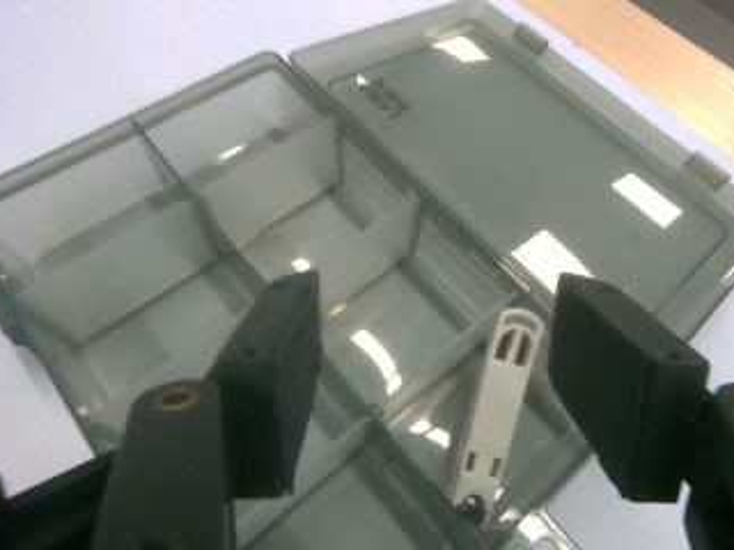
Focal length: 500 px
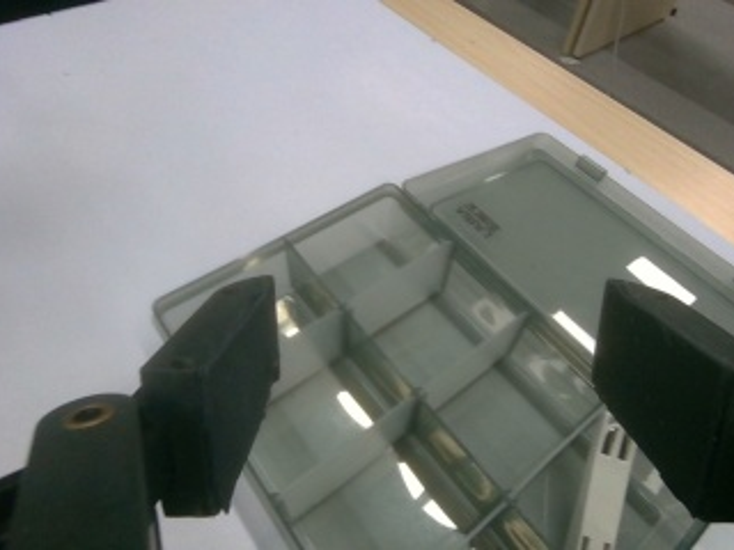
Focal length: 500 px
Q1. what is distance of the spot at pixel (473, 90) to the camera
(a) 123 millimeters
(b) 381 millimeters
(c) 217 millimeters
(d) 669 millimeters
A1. b

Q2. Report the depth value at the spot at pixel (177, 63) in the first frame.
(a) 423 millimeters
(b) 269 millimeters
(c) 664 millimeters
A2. b

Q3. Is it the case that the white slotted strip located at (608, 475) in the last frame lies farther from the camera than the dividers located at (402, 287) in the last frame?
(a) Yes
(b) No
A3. b

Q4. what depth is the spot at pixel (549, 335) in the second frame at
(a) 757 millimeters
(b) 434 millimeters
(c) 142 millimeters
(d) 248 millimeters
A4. d

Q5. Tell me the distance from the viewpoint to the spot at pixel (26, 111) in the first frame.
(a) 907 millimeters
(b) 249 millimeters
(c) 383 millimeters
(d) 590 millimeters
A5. b

